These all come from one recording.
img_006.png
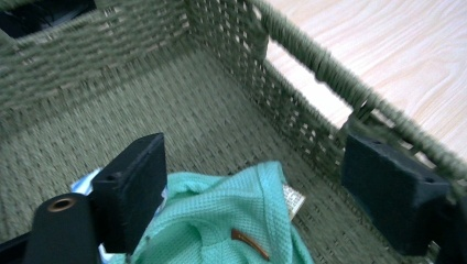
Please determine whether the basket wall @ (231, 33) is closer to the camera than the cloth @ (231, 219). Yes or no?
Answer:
no
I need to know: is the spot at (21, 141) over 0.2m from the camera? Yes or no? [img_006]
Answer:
yes
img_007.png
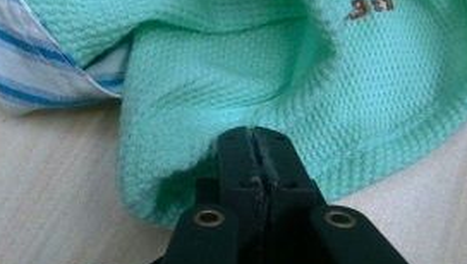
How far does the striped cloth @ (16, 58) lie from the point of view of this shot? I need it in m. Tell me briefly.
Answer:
Maybe 0.086m.
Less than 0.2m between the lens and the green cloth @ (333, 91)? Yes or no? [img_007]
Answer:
yes
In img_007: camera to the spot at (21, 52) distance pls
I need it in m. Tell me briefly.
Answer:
About 0.086m from the camera.
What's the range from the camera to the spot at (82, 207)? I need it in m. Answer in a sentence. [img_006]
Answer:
Its depth is about 0.061m.
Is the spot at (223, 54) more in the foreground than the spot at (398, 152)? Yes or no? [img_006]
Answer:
no
